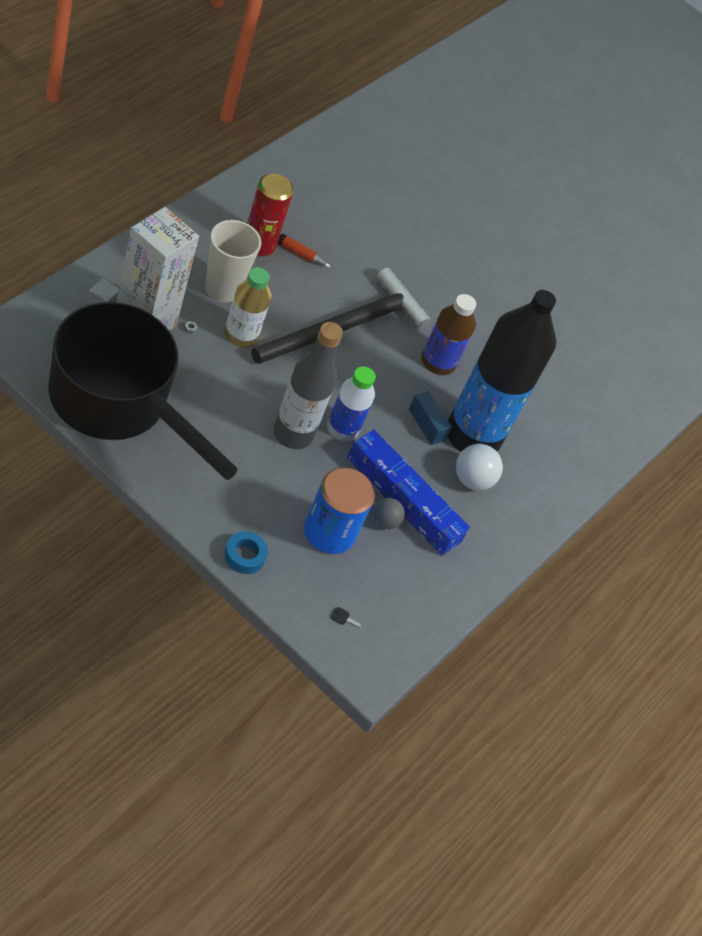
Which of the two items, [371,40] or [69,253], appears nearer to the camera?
[69,253]

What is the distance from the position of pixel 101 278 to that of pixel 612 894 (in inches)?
52.94

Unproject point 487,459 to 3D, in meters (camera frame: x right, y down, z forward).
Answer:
(0.193, -0.012, 2.313)

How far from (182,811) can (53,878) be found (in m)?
0.24

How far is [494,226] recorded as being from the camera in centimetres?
268.2

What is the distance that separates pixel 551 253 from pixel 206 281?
1.969 feet

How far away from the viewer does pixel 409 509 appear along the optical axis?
2281 mm

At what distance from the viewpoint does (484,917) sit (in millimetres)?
2693

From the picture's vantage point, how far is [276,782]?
8.979 feet

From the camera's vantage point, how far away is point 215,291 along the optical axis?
2425 mm

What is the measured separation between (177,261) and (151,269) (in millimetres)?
38

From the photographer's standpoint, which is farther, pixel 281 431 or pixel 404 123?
pixel 404 123

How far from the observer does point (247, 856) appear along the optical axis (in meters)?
2.65

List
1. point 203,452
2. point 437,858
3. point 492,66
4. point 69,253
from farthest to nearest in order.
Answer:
point 69,253, point 492,66, point 437,858, point 203,452

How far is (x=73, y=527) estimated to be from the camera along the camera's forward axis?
9.582ft

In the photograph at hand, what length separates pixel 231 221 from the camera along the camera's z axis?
2.39 m

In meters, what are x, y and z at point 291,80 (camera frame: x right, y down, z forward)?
(-0.137, -0.885, 3.736)
